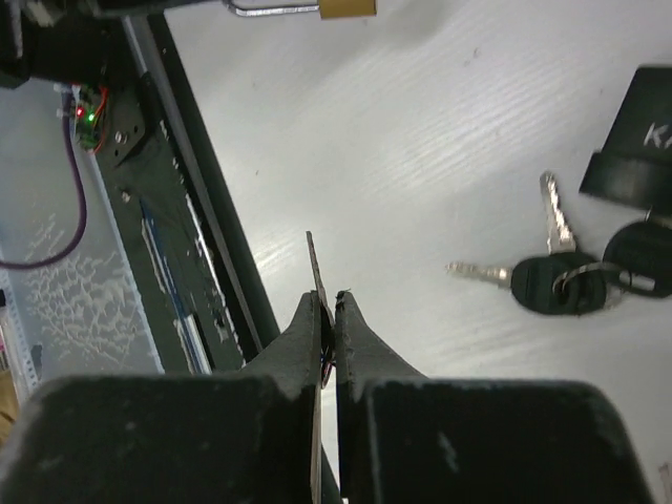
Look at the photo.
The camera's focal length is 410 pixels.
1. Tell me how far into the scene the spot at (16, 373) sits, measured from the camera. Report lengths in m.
0.646m
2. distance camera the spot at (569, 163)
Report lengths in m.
0.176m
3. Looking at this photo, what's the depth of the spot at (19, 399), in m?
0.651m
